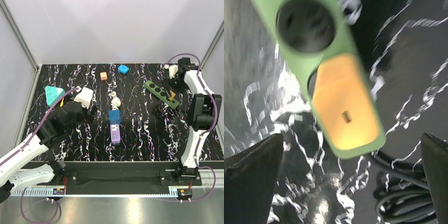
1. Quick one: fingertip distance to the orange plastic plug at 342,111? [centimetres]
2.8 centimetres
